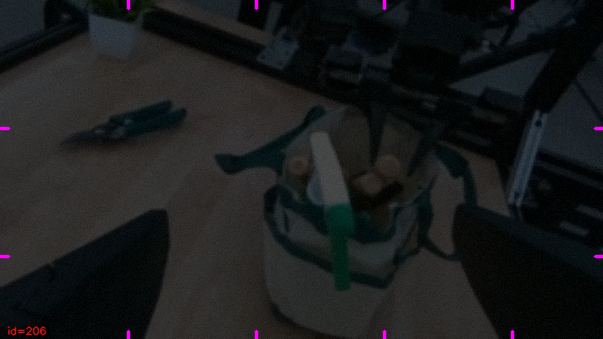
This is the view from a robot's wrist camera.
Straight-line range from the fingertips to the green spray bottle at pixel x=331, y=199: 141 millimeters.
